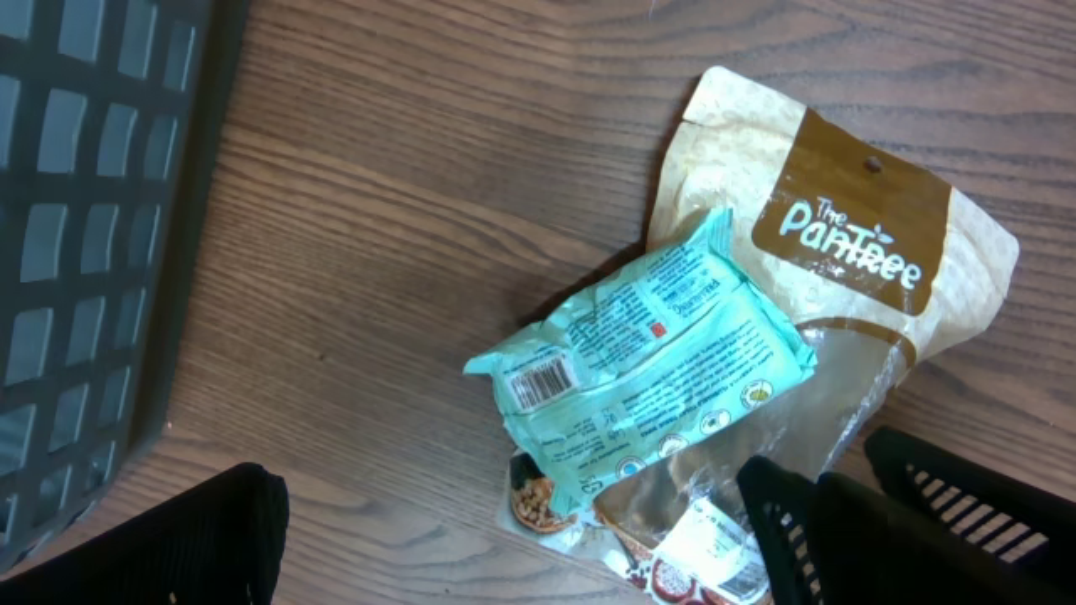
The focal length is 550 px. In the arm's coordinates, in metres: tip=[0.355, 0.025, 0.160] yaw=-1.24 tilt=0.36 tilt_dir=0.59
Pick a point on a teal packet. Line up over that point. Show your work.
Teal packet: pixel (666, 350)
Spot straight below the gripper: (568, 349)
Error right in the image ≈ 0.039 m
Error up in the image ≈ 0.002 m
Image right, in the arm's axes = (cos(yaw), sin(yaw)) = (cos(-1.24), sin(-1.24)) = (0.325, -0.946)
Image up, in the arm's axes = (-sin(yaw), cos(yaw)) = (0.946, 0.325)
Move = error right * image right + error up * image up = 0.039 * (0.325, -0.946) + 0.002 * (0.946, 0.325) = (0.015, -0.036) m
Target = tip + move = (0.355, 0.025) + (0.015, -0.036) = (0.370, -0.011) m
Distance to move = sqrt(0.015^2 + (-0.036)^2) = 0.039 m
Lined up to begin with (within 0.02 m)? 0.039 >= 0.02, so no
